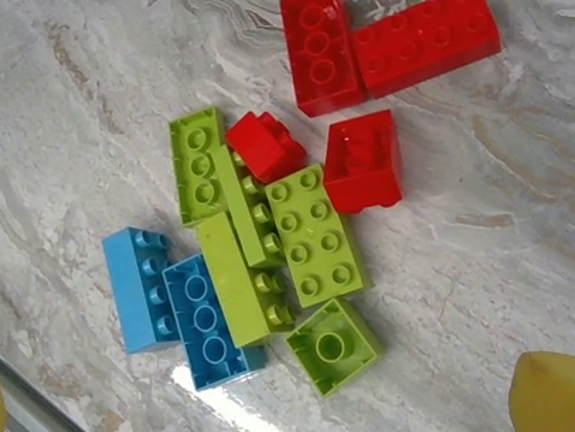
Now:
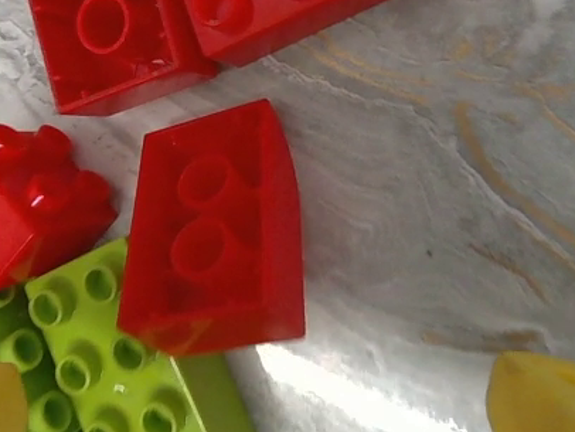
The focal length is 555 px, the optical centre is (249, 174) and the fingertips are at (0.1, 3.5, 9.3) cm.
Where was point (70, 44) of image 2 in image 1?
[306, 79]
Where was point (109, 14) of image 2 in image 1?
[325, 69]
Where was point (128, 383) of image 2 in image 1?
[314, 228]
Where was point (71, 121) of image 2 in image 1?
[289, 120]
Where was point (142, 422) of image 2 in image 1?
[320, 244]
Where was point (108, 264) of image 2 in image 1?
[311, 171]
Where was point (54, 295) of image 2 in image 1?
[283, 186]
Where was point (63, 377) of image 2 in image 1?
[281, 224]
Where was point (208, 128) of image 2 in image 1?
[362, 119]
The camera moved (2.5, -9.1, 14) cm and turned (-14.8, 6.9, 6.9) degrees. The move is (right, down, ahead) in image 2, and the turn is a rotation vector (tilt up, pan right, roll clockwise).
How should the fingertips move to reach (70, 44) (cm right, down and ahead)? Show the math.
Match in image 1: (306, 79)
Lens distortion: small
With the camera's turn undone = (306, 79) rotated by (14.8, -6.9, -6.9) degrees = (219, -81)
Parallax in x = 219 - 70 = 149 px
Pixels from centre = 219 - 249 = -30 px
Depth = (focal length · move right - pixels from centre · move ahead) / parallax = (555 · 2.5 - (-30) · 14) / 149 = (1387.5 - (-420)) / 149 = 1807.5 / 149 = 12.1 cm
Right of the camera = (x - centre x) · depth / focal length = (70 - 249) · 12.1 / 555 = -3.9 cm
Down from the camera = (y - centre y) · depth / focal length = (44 - 174) · 12.1 / 555 = -2.8 cm
From the fingertips = (right, down, depth) - fingertips = (-3.9, -2.8, 12.1) - (0.1, 3.5, 9.3) = (-4.0, -6.3, 2.8) cm
Would the fingertips close on that exact spot? no
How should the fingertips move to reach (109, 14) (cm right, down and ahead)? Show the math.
Match in image 1: (325, 69)
Lens distortion: small
With the camera's turn undone = (325, 69) rotated by (14.8, -6.9, -6.9) degrees = (238, -94)
Parallax in x = 238 - 109 = 129 px
Pixels from centre = 238 - 249 = -11 px
Depth = (focal length · move right - pixels from centre · move ahead) / parallax = (555 · 2.5 - (-11) · 14) / 129 = (1387.5 - (-154)) / 129 = 1541.5 / 129 = 11.9 cm
Right of the camera = (x - centre x) · depth / focal length = (109 - 249) · 11.9 / 555 = -3.0 cm
Down from the camera = (y - centre y) · depth / focal length = (14 - 174) · 11.9 / 555 = -3.4 cm
From the fingertips = (right, down, depth) - fingertips = (-3.0, -3.4, 11.9) - (0.1, 3.5, 9.3) = (-3.1, -6.9, 2.6) cm
Would the fingertips close on that exact spot? no
